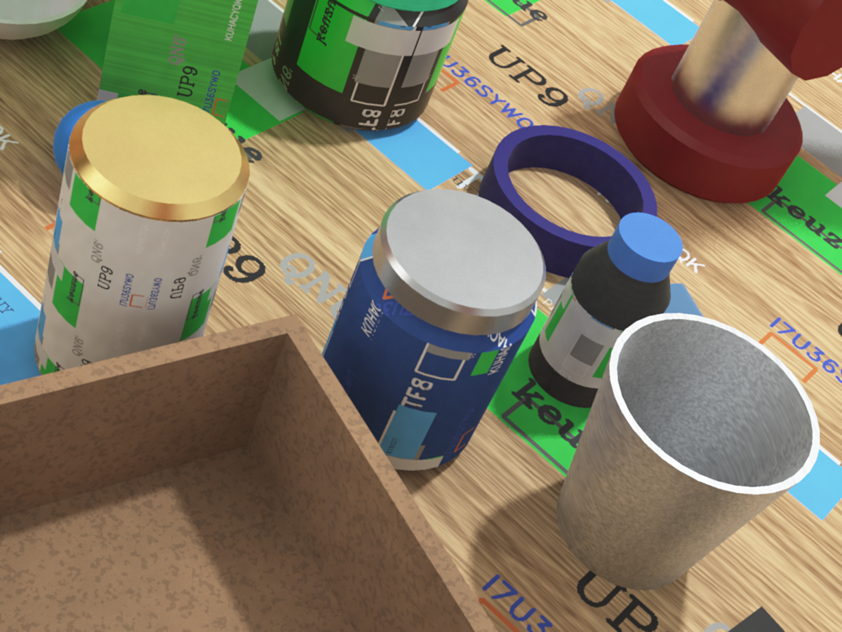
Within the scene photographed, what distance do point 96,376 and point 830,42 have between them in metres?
0.438

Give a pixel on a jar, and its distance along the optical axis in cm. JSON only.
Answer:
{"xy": [434, 321], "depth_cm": 54.1}

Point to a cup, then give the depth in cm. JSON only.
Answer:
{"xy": [699, 424], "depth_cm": 61.8}

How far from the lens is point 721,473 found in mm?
614

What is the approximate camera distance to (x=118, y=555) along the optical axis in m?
0.536

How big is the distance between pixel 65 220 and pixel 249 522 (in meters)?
0.139

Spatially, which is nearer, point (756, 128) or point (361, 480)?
point (361, 480)

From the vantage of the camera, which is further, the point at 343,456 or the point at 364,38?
the point at 364,38

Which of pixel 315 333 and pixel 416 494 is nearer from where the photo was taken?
pixel 416 494

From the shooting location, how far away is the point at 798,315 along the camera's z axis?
2.502 feet

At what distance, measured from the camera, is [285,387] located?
550 millimetres

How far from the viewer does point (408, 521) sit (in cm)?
49.7

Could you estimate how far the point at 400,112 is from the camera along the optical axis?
2.451ft

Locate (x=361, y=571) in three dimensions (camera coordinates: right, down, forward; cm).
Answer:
(-2.2, 9.5, 53.0)

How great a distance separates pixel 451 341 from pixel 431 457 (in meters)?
0.073

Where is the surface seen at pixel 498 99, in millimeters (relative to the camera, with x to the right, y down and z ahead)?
(44, -124, 812)

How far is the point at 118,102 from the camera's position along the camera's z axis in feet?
1.724

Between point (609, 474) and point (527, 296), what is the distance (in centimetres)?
7.9

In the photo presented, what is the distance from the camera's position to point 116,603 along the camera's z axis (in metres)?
0.522
